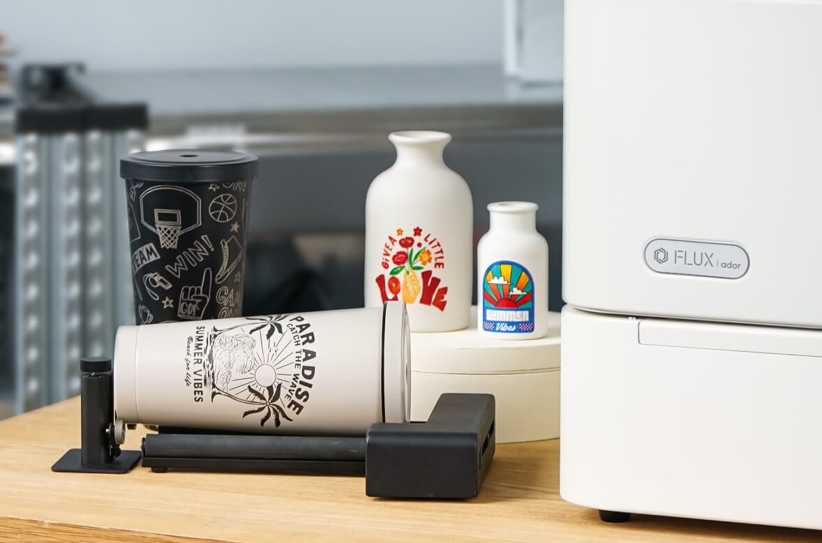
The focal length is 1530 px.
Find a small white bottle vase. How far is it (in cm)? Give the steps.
Position in the image: (421, 235)
Edge pixels: (414, 130), (428, 331)
Size in pixels = sqrt((428 - 414)^2 + (331 - 130)^2) = 201 px
True size: about 15.2 cm
Depth = focal length * true size / size in pixels = 1530 * 15.2 / 201 = 115.7 cm
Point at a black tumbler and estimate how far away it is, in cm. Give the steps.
Position in the image: (188, 231)
Edge pixels: (184, 318), (190, 151)
Size in pixels = sqrt((190 - 184)^2 + (318 - 151)^2) = 167 px
True size: about 12.1 cm
Depth = focal length * true size / size in pixels = 1530 * 12.1 / 167 = 110.9 cm
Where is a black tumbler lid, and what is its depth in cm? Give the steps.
Position in the image: (189, 165)
Edge pixels: (120, 165), (257, 165)
Size in pixels = 257 - 120 = 137 px
True size: about 9.8 cm
Depth = focal length * true size / size in pixels = 1530 * 9.8 / 137 = 109.4 cm
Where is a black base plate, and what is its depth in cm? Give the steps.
Position in the image: (111, 467)
Edge pixels: (51, 465), (139, 460)
Size in pixels = sqrt((139 - 51)^2 + (465 - 460)^2) = 88 px
True size: about 6.1 cm
Depth = focal length * true size / size in pixels = 1530 * 6.1 / 88 = 106.1 cm
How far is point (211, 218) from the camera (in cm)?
110.2
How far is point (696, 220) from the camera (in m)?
0.924
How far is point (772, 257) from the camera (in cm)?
91.5
